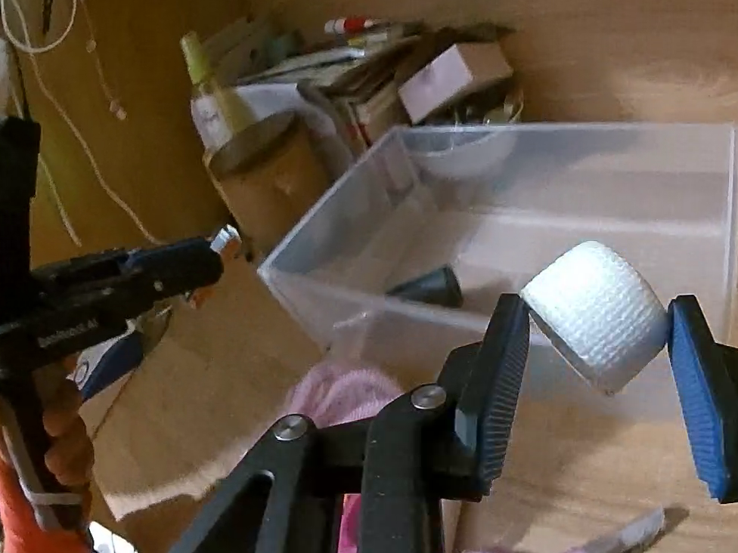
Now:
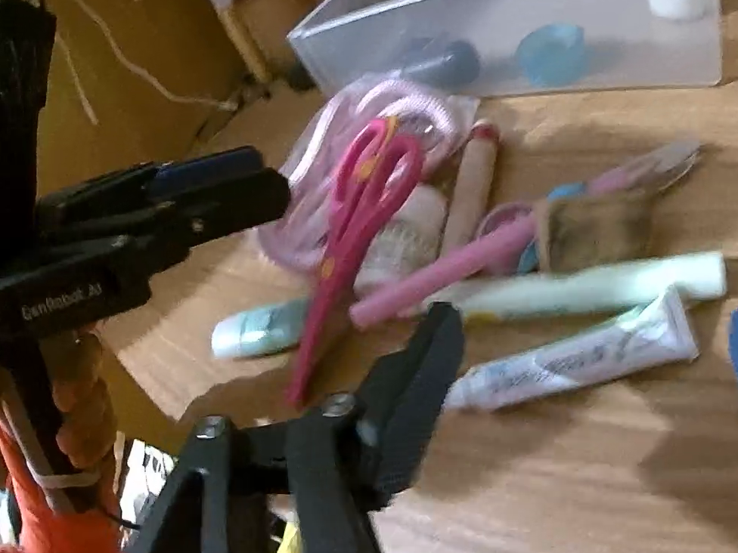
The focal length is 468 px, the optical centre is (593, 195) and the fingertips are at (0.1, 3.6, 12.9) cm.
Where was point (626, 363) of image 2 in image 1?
out of view
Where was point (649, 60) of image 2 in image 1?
[632, 389]
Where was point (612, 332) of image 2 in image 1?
out of view
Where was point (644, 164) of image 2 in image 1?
[609, 541]
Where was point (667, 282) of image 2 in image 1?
out of view
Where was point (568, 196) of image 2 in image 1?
out of view
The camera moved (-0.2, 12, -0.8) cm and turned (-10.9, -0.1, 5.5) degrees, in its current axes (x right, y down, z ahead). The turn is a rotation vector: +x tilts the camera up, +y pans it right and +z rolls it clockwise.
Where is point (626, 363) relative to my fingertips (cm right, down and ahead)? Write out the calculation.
Match in image 1: out of view, so can't triangulate
Estimated depth ≈ 13.2 cm
Right of the camera ≈ 1.0 cm
Down from the camera ≈ 4.9 cm
From the fingertips = (right, down, depth) - fingertips = (1.0, 4.9, 13.2) - (0.1, 3.6, 12.9) = (0.9, 1.3, 0.3) cm
Between the fingers? maybe
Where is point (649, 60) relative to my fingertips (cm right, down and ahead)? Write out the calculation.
Match in image 1: (632, 389)
Lens distortion: too large to triangulate
Estimated depth ≈ 22.0 cm
Right of the camera ≈ 2.7 cm
Down from the camera ≈ -6.6 cm
From the fingertips = (right, down, depth) - fingertips = (2.7, -6.6, 22.0) - (0.1, 3.6, 12.9) = (2.6, -10.2, 9.1) cm
Between the fingers? no
